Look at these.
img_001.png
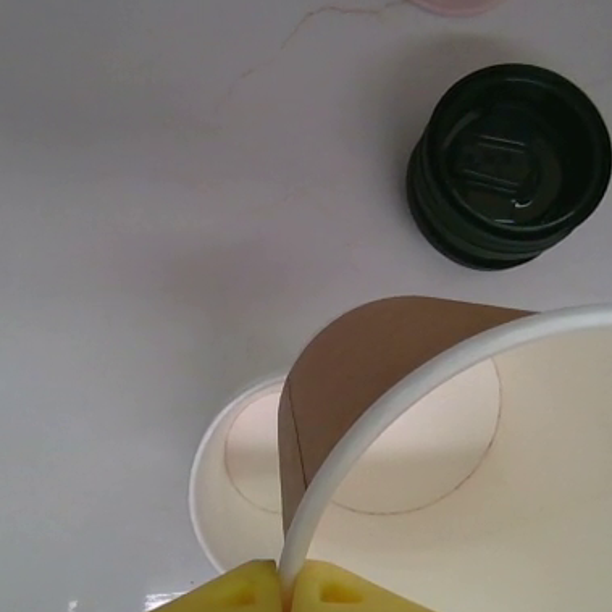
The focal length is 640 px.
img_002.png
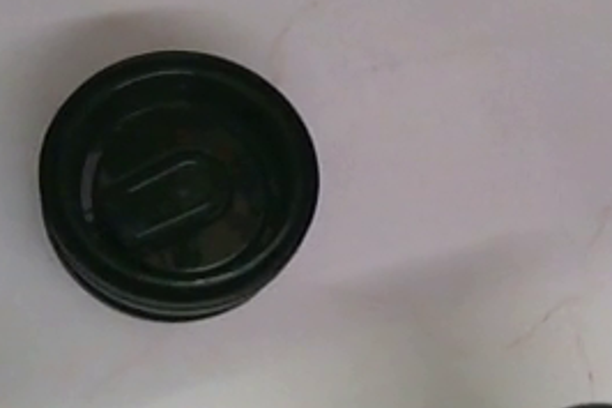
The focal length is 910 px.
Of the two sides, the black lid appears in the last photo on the left.
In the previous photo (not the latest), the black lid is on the right.
